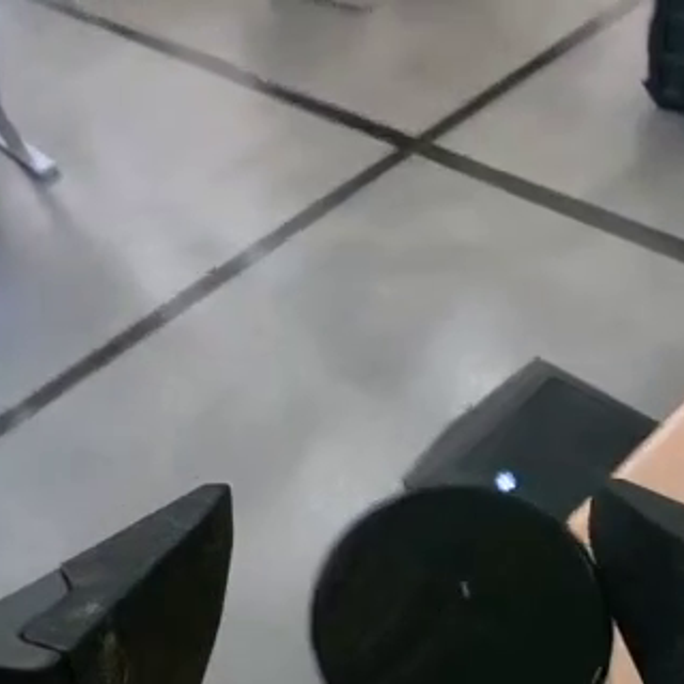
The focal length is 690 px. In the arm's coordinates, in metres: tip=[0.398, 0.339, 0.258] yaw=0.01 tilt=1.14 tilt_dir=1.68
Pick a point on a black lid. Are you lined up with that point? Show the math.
Black lid: pixel (460, 640)
Where the gripper would land if lowered vertically: (405, 515)
Error right in the image ≈ 0.006 m
Error up in the image ≈ -0.020 m
Image right, in the arm's axes = (cos(yaw), sin(yaw)) = (cos(0.01), sin(0.01)) = (1.000, 0.010)
Image up, in the arm's axes = (-sin(yaw), cos(yaw)) = (-0.010, 1.000)
Move = error right · image right + error up · image up = 0.006 · (1.000, 0.010) + (-0.020) · (-0.010, 1.000) = (0.006, -0.020) m
Goal = tip + move = (0.398, 0.339) + (0.006, -0.020) = (0.404, 0.319) m
Distance to move = √(0.006² + (-0.020)²) = 0.021 m
Lined up (within 0.02 m)? 0.021 ≥ 0.02, so no
